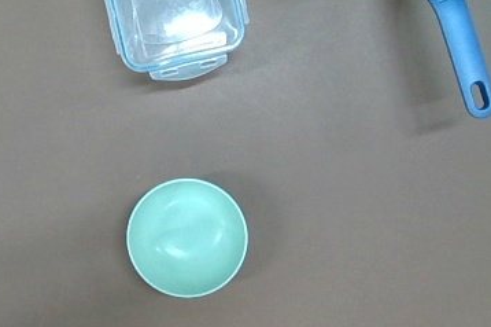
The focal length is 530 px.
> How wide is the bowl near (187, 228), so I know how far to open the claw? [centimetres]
13.9 cm.
